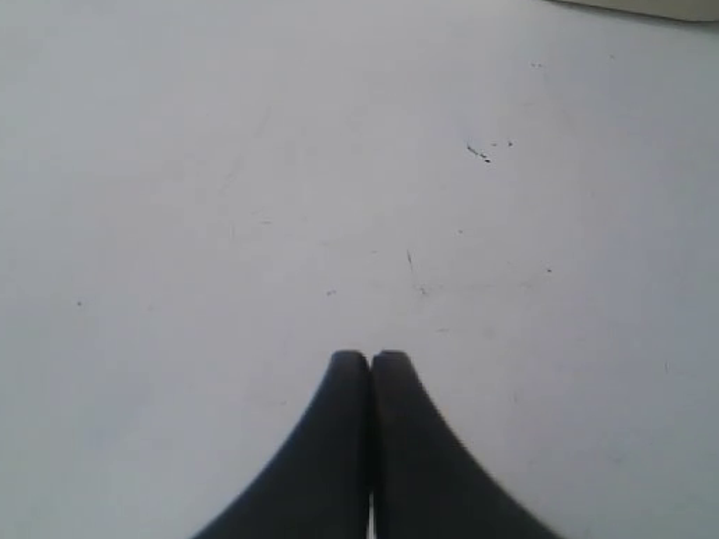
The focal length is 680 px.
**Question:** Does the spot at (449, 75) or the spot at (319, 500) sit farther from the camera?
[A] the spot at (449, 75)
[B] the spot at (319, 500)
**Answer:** A

